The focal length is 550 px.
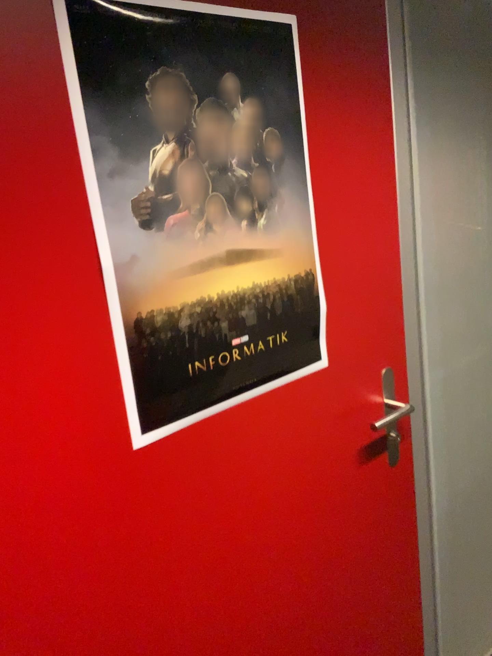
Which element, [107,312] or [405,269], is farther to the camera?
[405,269]

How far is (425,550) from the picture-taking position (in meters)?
1.40

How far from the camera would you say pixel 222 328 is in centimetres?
89

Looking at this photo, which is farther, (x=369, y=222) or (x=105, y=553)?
(x=369, y=222)

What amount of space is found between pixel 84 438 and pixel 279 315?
1.27ft

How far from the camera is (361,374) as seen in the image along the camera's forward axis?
1.14 metres

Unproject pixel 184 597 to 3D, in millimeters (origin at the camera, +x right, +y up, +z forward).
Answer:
(-99, -455, 905)

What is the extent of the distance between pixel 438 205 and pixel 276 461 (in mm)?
735

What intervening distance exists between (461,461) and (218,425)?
0.86 meters

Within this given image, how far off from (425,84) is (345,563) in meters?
1.07

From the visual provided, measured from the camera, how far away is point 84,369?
2.48ft

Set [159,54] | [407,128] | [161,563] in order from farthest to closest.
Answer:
[407,128], [161,563], [159,54]

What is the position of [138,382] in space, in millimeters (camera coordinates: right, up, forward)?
(-154, -88, 793)

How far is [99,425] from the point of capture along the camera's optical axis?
78 cm

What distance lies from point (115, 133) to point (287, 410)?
562 mm

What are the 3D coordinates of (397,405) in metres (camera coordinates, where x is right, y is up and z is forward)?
(0.33, -0.18, 1.19)

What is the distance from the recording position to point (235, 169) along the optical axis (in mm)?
862

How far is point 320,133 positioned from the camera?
101 cm

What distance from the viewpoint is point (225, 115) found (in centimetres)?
84

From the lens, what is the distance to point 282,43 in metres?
0.91

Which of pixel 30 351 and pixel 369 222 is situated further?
pixel 369 222

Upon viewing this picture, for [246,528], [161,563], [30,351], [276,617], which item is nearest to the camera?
[30,351]

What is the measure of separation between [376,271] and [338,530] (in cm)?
55
